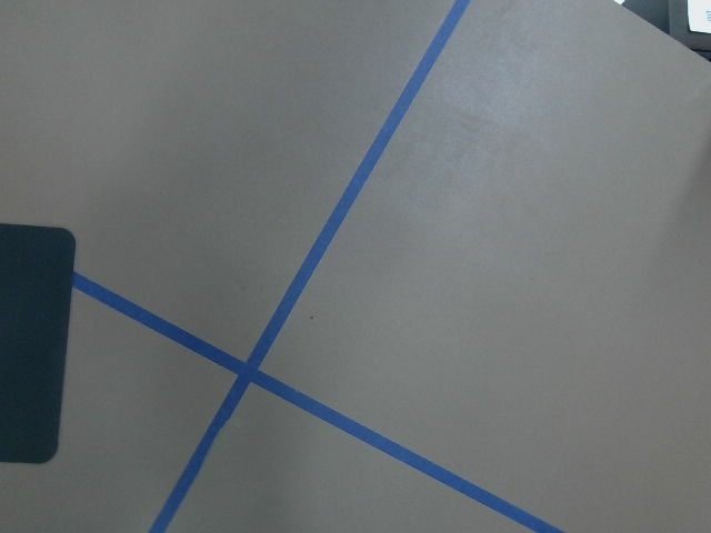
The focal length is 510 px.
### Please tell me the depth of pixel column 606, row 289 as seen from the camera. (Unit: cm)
I'd say 41.0 cm.

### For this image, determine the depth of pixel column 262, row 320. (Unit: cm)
About 37.7 cm from the camera.

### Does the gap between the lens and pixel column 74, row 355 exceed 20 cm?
Yes

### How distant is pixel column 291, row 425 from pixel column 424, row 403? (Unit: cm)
Roughly 10.1 cm.

